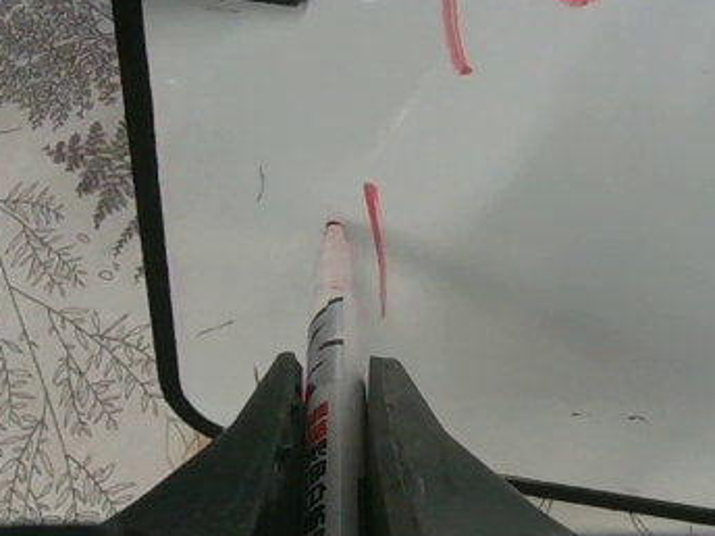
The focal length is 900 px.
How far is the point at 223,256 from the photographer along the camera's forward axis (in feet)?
0.69

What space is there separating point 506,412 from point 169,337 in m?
0.09

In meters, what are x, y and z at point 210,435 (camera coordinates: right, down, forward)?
(-0.042, 0.048, 0.259)

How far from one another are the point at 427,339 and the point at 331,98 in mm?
66

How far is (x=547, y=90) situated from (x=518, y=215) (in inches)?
1.16

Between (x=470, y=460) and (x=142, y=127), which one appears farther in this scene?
(x=142, y=127)

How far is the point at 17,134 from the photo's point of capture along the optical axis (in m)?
0.32

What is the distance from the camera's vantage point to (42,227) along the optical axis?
0.30 m

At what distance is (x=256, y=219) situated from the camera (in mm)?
204

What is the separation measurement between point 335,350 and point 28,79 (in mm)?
227

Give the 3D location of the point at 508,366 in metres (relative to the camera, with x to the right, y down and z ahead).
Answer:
(0.036, 0.024, 0.218)

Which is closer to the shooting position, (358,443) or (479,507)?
(479,507)

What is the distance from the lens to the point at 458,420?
0.760ft

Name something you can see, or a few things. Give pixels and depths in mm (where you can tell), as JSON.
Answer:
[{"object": "grey marker", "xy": [325, 306]}, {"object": "short red stroke", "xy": [379, 231], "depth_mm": 202}]

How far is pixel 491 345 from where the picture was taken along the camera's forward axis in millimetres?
215

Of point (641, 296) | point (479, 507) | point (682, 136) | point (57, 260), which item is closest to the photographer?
point (479, 507)

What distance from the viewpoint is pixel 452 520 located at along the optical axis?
0.08 meters

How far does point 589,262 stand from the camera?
19.7 cm
